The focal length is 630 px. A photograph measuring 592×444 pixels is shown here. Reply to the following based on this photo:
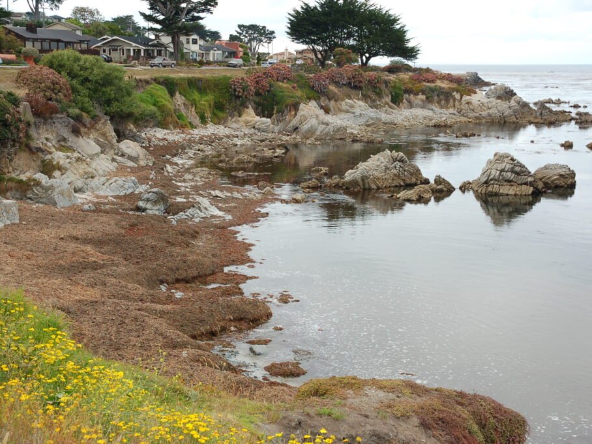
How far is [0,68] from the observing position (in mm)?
62694

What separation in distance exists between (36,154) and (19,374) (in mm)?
32798

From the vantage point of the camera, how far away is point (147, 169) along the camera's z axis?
51507 millimetres

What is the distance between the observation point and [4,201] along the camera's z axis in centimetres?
2884

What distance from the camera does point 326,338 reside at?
23.4 metres

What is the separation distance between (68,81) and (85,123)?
425 cm

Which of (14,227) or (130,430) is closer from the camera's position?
(130,430)

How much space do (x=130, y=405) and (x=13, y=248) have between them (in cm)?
1603

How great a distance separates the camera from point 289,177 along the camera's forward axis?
187ft

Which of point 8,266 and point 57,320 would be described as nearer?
point 57,320

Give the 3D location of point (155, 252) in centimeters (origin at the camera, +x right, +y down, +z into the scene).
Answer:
(-661, 144, 2958)

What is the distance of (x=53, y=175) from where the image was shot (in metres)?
40.7

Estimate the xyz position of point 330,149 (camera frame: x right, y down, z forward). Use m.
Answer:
(4.10, -8.68, 75.47)

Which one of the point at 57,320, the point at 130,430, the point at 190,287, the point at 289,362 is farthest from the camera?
the point at 190,287

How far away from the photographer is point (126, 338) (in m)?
18.7

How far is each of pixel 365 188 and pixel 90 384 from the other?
4349cm

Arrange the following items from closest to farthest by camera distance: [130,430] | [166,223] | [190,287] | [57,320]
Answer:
[130,430] → [57,320] → [190,287] → [166,223]

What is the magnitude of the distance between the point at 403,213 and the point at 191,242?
1838 centimetres

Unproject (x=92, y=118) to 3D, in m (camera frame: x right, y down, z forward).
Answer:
(-17.13, -8.72, 52.78)

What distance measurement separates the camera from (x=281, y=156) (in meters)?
68.7

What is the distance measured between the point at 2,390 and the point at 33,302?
331 inches

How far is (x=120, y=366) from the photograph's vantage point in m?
15.0
